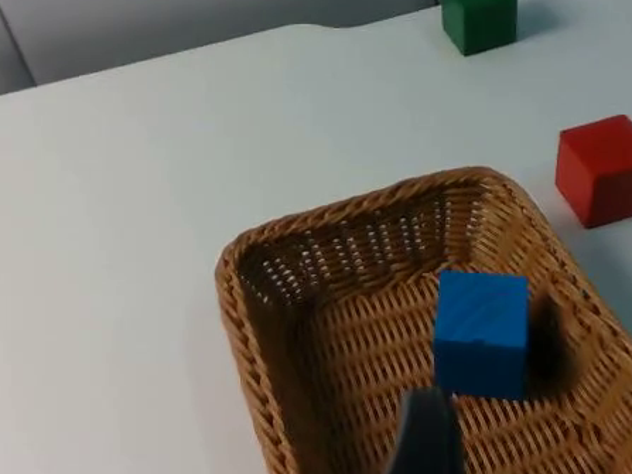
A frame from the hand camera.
Query: Suppose the image is a map with north at the bottom. Is the red cube at (610, 167) north of the blue cube at (484, 309)?
Result: no
Query: Suppose the blue cube at (484, 309) is dragged straight away from the red cube at (610, 167). Which way does it move in the camera's view, left or right?
Result: left
Query: Splitting the image down the middle and listing items per half, on which half's list, left or right, does the red cube at (610, 167) appear?
Result: right
Query: Scanning this photo from bottom to top, which do you reach first, the blue cube at (484, 309) or the red cube at (610, 167)?
Result: the blue cube
